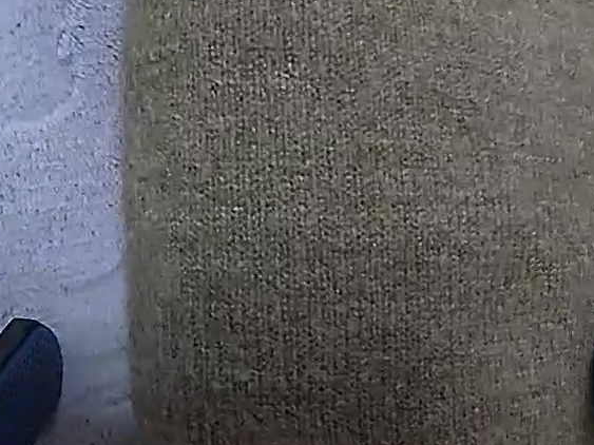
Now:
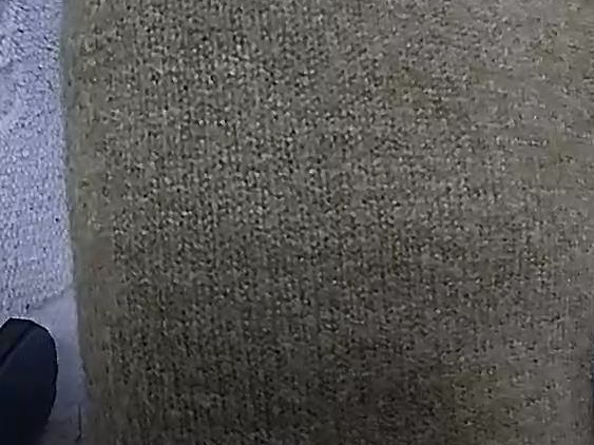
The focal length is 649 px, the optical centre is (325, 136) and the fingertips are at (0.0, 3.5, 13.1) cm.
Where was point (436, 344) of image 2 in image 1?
[449, 335]
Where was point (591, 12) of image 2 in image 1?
out of view
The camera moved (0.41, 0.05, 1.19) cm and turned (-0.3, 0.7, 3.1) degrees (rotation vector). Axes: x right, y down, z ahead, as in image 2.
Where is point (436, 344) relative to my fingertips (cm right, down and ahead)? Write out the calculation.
Same point in image 1: (449, 335)
Lens distortion: small
With the camera's turn undone = (449, 335) rotated by (0.3, -0.7, -3.1) degrees = (451, 324)
Shift in y = 324 - 344 = -20 px
Pixels from centre = 324 - 136 = 188 px
Depth = (focal length * move down - pixels from centre * move ahead) / shift = (649 * 0.05 - 188 * 1.19) / (-20) = (32.45 - 223.72) / (-20) = -191.27 / (-20) = 9.6 cm
Right of the camera = (x - centre x) * depth / focal length = (436 - 325) * 9.6 / 649 = 1.6 cm
Down from the camera = (y - centre y) * depth / focal length = (344 - 136) * 9.6 / 649 = 3.1 cm
Offset = (right, down, depth) - fingertips = (1.6, 3.1, 9.6) - (0.0, 3.5, 13.1) = (1.6, -0.4, -3.5) cm
Between the fingers? maybe
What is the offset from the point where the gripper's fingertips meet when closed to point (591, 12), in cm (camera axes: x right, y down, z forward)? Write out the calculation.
Same point in image 1: out of view, so can't triangulate
Depth: about 11.7 cm
Right of the camera: about 5.2 cm
Down from the camera: about -2.4 cm
Offset = (right, down, depth) - fingertips = (5.2, -2.4, 11.7) - (0.0, 3.5, 13.1) = (5.2, -5.9, -1.4) cm
Between the fingers? no
